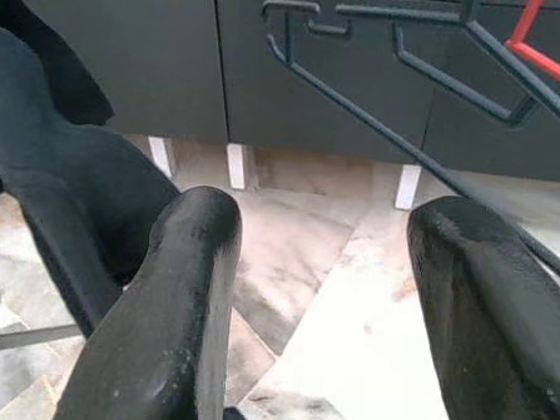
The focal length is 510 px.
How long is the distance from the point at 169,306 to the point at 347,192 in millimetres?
1167

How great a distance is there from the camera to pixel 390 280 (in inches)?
40.98

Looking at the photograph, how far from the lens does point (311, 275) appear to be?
1.051 meters

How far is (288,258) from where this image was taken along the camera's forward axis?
1.082 metres

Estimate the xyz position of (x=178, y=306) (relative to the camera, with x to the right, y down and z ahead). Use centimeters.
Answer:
(-1.3, 1.2, 6.5)

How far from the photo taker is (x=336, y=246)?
1103 millimetres

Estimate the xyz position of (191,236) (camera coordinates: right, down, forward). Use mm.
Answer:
(-14, 4, 80)

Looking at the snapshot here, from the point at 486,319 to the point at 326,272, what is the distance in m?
0.997

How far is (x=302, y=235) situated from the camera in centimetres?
112.7

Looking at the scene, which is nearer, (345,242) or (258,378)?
(258,378)

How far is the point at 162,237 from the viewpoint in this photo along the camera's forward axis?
80 mm

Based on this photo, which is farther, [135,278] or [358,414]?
[358,414]

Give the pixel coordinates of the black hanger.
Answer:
(446, 82)

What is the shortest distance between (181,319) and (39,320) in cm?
104.2

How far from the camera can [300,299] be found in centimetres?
101.2

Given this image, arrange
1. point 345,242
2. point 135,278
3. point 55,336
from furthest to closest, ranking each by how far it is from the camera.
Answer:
point 345,242
point 55,336
point 135,278

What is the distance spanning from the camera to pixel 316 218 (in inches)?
45.66

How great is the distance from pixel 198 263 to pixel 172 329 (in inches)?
0.50
